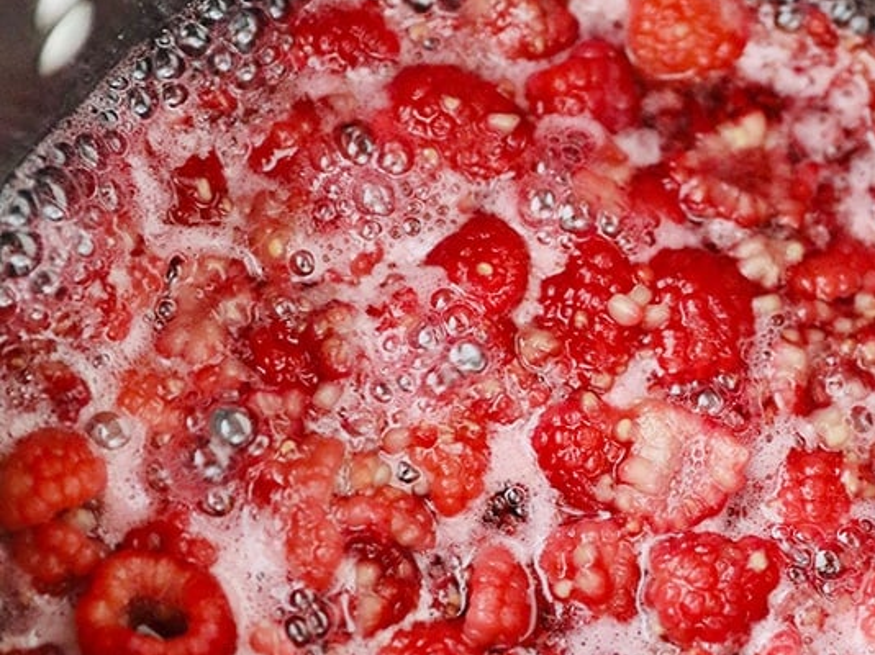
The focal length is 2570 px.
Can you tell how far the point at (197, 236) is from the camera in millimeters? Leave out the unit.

345

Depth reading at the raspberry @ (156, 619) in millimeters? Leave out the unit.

325

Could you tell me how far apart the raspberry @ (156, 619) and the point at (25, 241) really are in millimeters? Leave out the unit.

52

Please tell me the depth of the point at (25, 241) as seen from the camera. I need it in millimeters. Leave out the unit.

333

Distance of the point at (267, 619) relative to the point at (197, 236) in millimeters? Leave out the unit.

53

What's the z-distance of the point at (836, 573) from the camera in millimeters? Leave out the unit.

342

